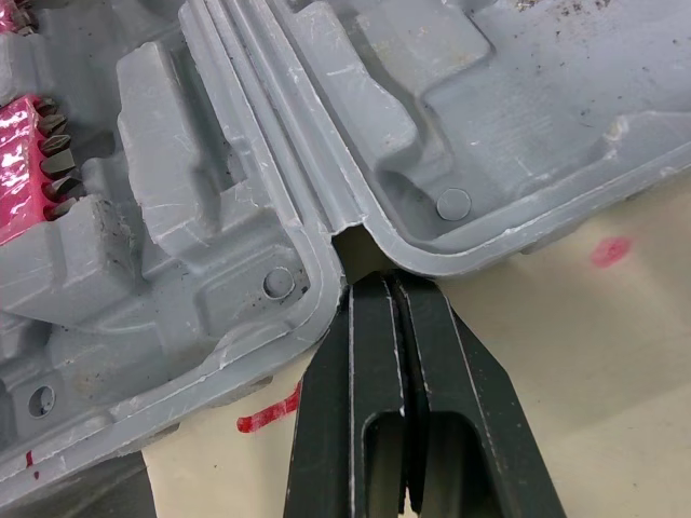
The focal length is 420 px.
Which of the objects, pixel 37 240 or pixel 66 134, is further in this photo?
pixel 66 134

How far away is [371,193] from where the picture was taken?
0.282ft

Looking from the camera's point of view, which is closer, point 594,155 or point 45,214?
point 594,155

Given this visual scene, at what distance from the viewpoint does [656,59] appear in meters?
0.099

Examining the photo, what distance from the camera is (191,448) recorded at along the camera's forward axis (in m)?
0.099

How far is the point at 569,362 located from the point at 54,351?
0.128 meters

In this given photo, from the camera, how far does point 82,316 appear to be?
11.0cm

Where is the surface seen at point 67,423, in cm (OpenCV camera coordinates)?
(-6.8, 4.0, 10.3)

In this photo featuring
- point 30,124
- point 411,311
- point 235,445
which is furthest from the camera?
point 30,124

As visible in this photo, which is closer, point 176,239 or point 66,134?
point 176,239

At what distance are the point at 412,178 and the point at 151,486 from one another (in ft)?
0.311

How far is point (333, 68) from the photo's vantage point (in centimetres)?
10.4

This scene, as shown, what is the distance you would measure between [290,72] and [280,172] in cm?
2.9

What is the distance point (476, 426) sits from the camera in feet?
0.182

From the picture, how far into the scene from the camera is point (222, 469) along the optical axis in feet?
0.325

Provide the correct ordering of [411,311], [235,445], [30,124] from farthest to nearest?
[30,124], [235,445], [411,311]

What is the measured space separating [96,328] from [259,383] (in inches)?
2.09

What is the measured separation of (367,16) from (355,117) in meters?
0.043

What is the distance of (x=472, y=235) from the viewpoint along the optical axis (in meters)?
0.080

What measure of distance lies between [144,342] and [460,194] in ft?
0.283

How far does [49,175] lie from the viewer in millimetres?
121

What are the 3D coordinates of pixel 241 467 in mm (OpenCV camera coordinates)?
(-24, 49, 98)

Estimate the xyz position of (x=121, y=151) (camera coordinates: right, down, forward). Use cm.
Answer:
(-6.7, -3.2, 12.6)
